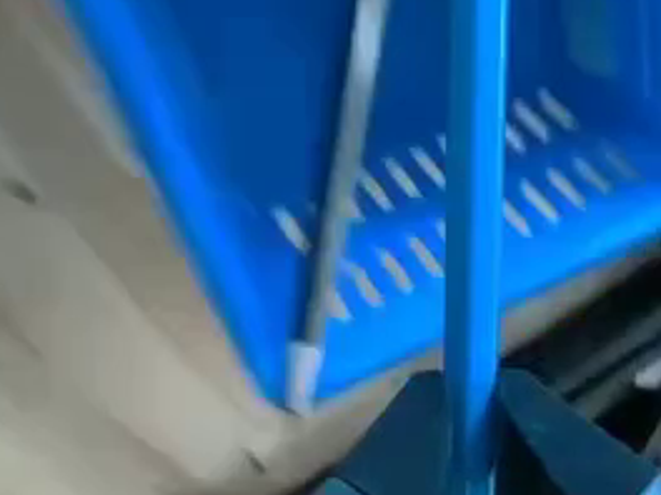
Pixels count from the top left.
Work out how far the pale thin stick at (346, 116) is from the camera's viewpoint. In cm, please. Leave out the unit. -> 18.1
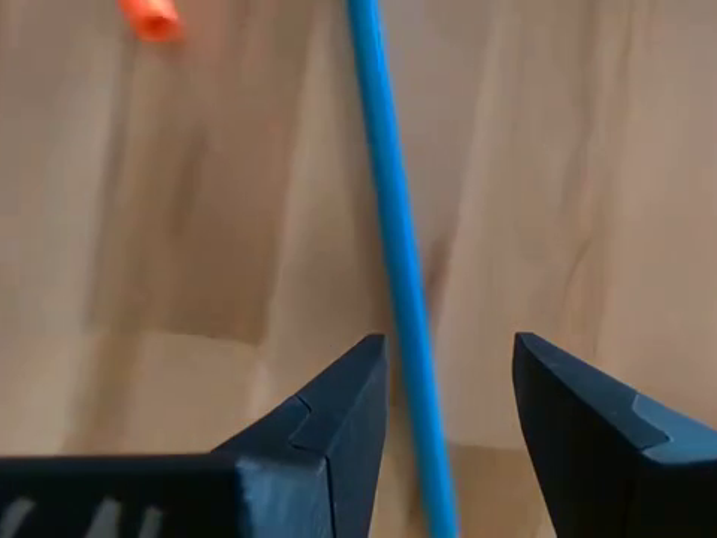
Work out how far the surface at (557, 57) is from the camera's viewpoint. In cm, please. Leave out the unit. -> 12.1
